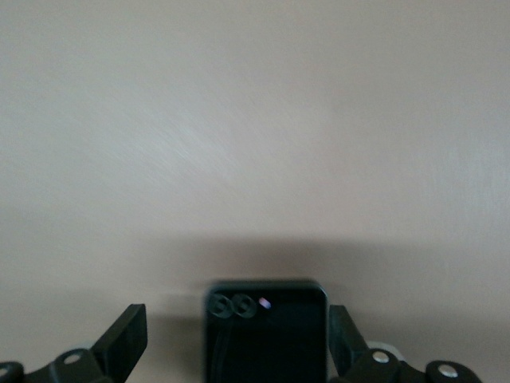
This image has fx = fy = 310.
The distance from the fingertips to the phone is 0.022 m.
